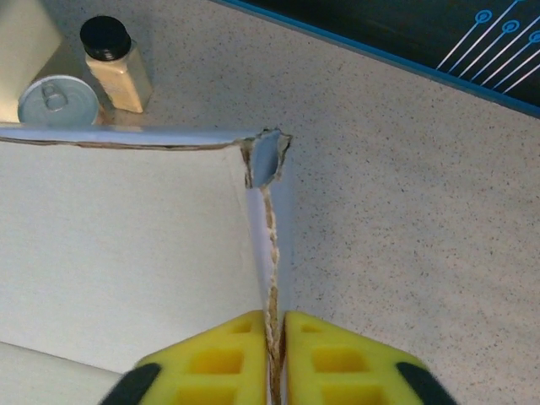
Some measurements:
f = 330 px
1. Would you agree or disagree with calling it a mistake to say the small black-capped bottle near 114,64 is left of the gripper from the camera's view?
Disagree
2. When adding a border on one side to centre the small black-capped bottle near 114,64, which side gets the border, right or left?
Left
